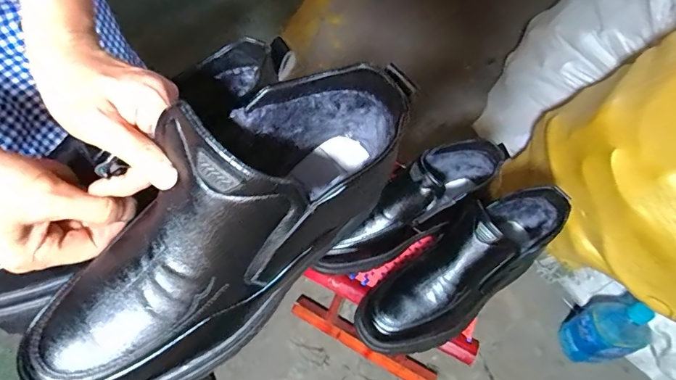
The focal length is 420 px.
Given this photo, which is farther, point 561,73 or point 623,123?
point 561,73

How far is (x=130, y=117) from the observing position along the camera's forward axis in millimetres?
244

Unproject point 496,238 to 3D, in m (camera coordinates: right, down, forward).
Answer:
(0.187, 0.057, 0.494)

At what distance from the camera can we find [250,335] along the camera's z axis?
1.025 ft

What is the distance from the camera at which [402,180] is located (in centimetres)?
55.4

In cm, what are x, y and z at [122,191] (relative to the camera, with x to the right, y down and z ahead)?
(-13.5, 0.1, 26.2)

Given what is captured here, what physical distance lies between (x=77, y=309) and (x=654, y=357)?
91.0 cm

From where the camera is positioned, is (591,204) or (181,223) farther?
(591,204)

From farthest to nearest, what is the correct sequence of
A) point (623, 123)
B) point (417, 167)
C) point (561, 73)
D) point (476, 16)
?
point (476, 16) > point (561, 73) > point (623, 123) > point (417, 167)

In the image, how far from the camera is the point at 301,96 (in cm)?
27.5

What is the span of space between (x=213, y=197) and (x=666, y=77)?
696mm

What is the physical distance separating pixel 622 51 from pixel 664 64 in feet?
0.925

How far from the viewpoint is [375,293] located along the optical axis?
0.553 meters

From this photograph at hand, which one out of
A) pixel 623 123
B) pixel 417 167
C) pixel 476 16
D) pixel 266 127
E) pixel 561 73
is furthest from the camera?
pixel 476 16

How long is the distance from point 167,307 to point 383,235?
36.5 centimetres

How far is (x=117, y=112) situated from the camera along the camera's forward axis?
9.53 inches

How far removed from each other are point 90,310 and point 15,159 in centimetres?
9.8

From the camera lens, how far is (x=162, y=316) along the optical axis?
10.25 inches

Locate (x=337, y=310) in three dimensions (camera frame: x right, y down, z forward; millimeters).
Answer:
(-1, 251, 875)

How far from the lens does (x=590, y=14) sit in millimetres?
944

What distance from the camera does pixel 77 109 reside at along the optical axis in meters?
0.241

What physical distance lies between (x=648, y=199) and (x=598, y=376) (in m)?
0.459

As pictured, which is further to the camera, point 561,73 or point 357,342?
point 561,73
